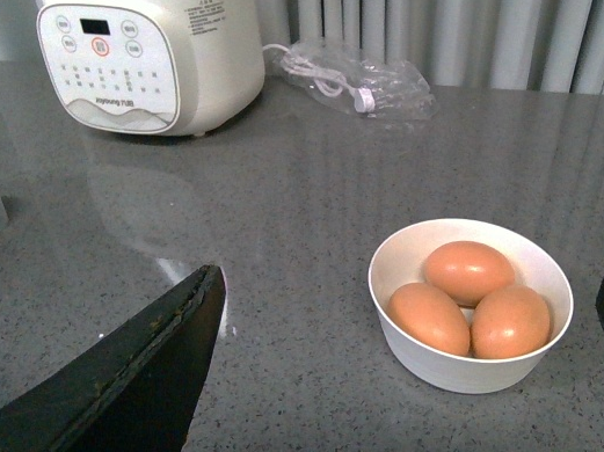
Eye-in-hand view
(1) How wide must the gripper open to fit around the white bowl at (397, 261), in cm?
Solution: I'd put it at 11.3 centimeters.
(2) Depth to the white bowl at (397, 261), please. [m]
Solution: 0.304 meters, roughly.
